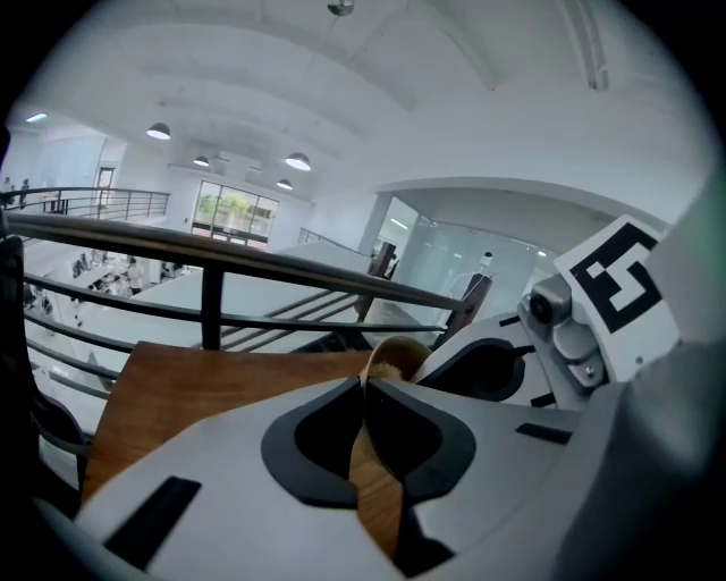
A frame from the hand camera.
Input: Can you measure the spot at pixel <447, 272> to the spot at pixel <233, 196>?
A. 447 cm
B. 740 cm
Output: B
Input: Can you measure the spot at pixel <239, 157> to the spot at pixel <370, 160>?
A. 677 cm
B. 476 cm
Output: B
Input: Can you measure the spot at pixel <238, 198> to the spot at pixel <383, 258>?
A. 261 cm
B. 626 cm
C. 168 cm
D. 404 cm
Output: B
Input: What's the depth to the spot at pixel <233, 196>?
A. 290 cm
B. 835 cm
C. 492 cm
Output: C
